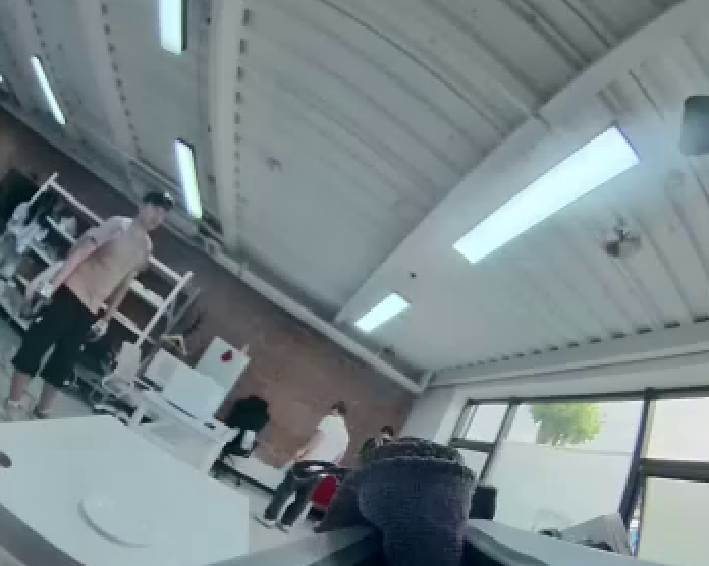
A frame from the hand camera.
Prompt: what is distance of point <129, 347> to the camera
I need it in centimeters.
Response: That's 315.7 cm.

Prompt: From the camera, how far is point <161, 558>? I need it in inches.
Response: The depth is 14.7 in.

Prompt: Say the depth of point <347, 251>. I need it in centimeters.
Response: Point <347, 251> sits about 347.8 cm away.

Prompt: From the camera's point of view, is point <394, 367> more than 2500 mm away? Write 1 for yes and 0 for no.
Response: 1

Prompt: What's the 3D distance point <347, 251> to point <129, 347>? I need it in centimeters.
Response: roughly 264.3 cm

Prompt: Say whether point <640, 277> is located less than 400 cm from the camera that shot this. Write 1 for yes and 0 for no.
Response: 1

